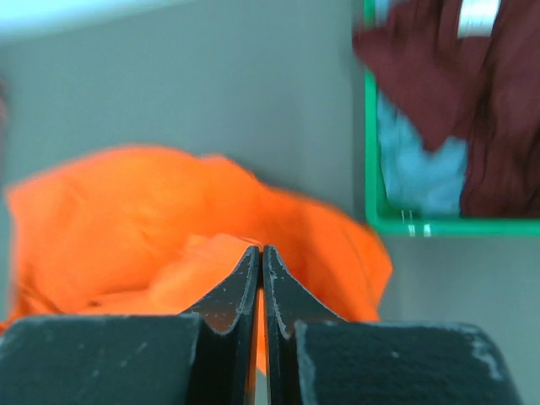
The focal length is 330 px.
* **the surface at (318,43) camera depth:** 17.1 inches
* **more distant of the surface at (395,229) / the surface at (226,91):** the surface at (226,91)
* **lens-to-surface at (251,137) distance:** 17.3 inches
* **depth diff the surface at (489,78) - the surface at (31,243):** -7.7 inches
